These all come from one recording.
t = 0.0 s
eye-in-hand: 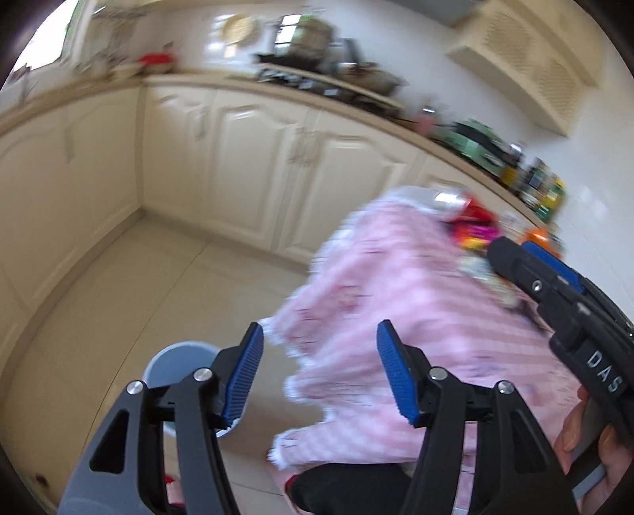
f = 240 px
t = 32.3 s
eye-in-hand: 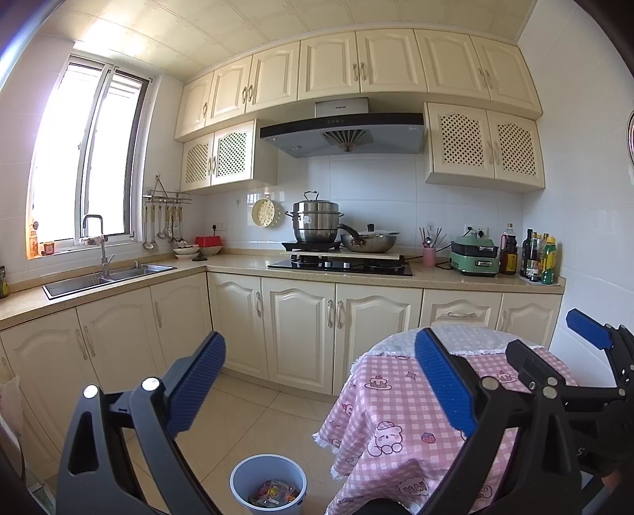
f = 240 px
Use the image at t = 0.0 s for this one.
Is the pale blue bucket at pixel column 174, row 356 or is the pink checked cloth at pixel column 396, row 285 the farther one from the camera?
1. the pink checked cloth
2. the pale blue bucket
2
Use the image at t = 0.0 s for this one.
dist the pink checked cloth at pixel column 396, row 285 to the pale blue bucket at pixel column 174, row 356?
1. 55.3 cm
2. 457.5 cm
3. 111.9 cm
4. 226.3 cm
1
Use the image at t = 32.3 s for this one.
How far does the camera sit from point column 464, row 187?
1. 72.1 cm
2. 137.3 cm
2
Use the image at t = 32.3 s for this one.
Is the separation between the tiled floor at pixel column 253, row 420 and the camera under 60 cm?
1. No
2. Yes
1
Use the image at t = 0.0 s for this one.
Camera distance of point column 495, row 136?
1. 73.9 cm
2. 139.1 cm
1
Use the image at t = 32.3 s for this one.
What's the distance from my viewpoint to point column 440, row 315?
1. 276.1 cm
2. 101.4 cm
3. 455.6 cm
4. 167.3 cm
2
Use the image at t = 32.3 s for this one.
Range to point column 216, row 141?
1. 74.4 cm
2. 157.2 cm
2
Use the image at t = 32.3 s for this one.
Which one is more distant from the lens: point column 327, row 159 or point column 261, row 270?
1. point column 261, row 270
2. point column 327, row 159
2
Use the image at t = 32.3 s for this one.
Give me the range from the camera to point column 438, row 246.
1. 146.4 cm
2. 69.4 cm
1
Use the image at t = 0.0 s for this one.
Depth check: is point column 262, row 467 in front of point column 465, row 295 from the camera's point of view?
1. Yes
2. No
2
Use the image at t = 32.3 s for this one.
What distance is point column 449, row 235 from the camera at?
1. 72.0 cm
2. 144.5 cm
2
